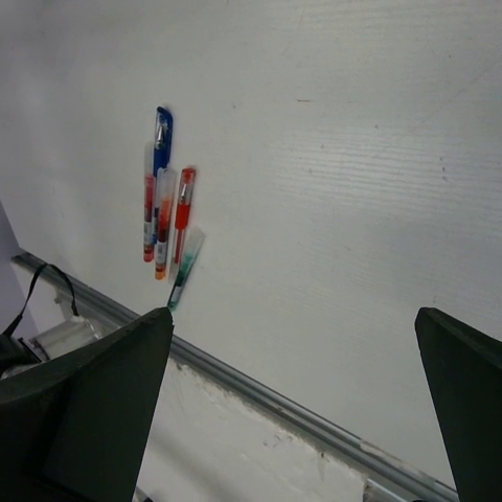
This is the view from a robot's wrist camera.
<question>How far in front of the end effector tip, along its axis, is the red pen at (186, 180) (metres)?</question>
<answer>That'd be 0.198 metres.</answer>
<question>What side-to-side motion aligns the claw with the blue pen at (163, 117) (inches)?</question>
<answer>Estimate: 4.2 inches left.</answer>
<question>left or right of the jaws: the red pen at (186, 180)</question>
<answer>Confirmed: left.</answer>
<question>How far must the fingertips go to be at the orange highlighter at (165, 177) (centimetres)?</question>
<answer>My estimate: 26.8 centimetres.</answer>
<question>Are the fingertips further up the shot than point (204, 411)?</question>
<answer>Yes.</answer>
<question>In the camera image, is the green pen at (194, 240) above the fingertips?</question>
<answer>Yes.</answer>
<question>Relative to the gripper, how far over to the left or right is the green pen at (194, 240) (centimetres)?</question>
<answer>Just about 9.3 centimetres left.</answer>
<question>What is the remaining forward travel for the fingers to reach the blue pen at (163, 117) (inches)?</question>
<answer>8.9 inches from the fingertips.</answer>
